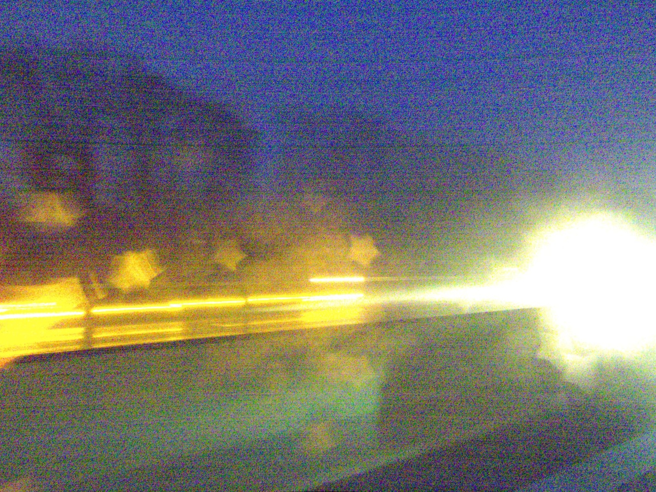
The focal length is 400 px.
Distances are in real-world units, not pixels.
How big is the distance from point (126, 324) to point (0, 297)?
132 inches

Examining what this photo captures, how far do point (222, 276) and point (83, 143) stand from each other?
37202 mm

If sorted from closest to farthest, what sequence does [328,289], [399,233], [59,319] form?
[59,319] < [328,289] < [399,233]

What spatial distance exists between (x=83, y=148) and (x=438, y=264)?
1584 inches

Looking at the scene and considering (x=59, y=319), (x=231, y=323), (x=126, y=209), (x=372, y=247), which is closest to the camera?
(x=59, y=319)

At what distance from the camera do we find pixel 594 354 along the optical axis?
4712 mm

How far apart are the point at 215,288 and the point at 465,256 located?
40342 millimetres

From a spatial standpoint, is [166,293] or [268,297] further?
[268,297]

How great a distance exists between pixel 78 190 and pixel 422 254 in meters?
38.0

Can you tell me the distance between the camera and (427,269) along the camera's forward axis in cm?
4355

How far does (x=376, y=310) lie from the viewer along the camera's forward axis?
1430 cm

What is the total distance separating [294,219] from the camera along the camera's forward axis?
137 feet

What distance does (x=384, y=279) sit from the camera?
1445 inches

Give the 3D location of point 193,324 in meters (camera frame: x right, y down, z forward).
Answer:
(-4.71, 2.66, 14.15)

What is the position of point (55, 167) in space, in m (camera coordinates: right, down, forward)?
(-28.97, -7.97, 43.17)

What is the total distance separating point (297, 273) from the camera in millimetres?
16442

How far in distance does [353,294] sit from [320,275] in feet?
6.01

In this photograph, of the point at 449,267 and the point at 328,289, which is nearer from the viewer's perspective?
the point at 328,289

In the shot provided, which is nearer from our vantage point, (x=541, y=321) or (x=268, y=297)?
(x=541, y=321)

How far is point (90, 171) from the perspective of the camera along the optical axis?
43360mm

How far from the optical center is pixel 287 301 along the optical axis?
1609cm

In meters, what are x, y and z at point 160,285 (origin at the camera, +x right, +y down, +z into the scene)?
(-5.69, 1.29, 13.78)

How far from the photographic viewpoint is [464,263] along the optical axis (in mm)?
48146
